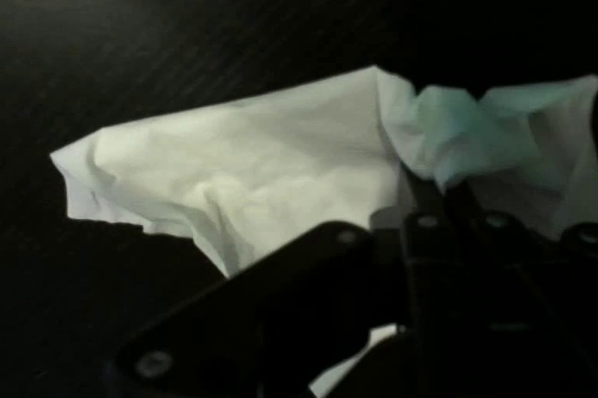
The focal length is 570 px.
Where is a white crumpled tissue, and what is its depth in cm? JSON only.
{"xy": [279, 153], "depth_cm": 17.6}
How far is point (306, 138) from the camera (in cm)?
17.4
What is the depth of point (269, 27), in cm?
17.1
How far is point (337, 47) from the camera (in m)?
0.172
